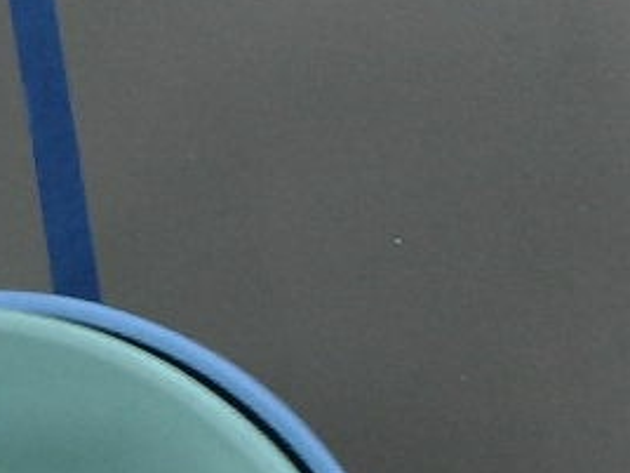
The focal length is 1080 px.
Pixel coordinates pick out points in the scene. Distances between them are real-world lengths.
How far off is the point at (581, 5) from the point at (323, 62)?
54 millimeters

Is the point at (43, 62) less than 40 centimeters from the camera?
Yes

